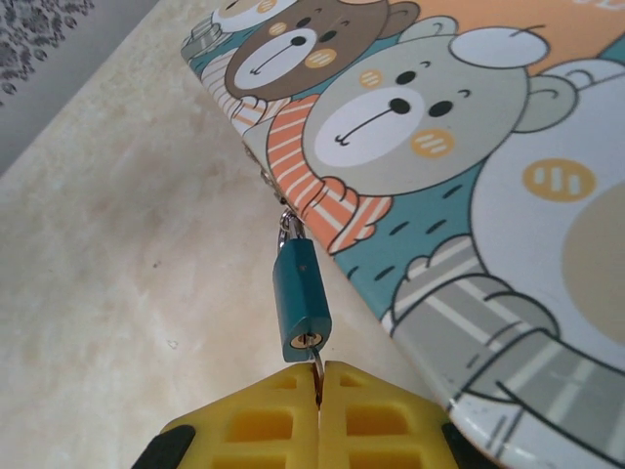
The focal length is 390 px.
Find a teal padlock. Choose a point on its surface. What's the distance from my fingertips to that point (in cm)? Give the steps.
Where the fingertips would meet: pixel (315, 383), depth ≈ 9.3 cm
Teal padlock: pixel (301, 298), depth ≈ 9.1 cm
Forward = object depth - fingertip depth = 9.1 - 9.3 = -0.2 cm
Right of the fingertips ≈ -0.3 cm
Down from the fingertips ≈ -2.1 cm
Straight-line distance = √(forward² + right² + down²) = √((-0.2)² + (-0.3)² + (-2.1)²) = 2.1 cm
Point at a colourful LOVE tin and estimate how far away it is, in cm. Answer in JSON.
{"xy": [459, 167], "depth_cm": 6.5}
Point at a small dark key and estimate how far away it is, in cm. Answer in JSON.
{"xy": [316, 364], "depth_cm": 8.8}
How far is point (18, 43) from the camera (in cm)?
48.8
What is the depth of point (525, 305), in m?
0.049
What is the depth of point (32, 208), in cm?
36.5
